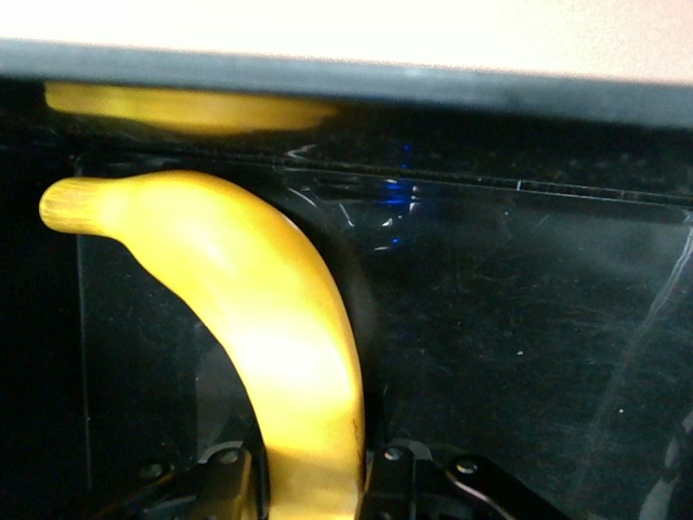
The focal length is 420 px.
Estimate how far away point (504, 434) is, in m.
0.156
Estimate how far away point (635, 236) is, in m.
0.135
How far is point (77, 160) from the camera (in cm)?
13.7
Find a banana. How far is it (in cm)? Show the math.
Position in the image: (196, 113)
Edge pixels: (47, 103), (320, 120)
Size in the image = √((320 − 47)² + (120 − 103)²) = 274 px
Real size ≈ 6.6 cm
Depth = focal length × real size ÷ size in the image = 420 × 6.6 ÷ 274 = 10.1 cm
